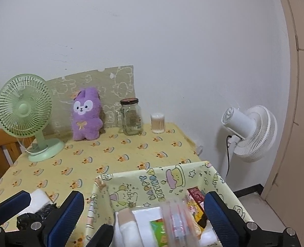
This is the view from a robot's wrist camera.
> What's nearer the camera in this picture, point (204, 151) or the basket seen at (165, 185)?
The basket seen at (165, 185).
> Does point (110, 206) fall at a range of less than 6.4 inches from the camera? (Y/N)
N.
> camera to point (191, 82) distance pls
~28.2 inches.
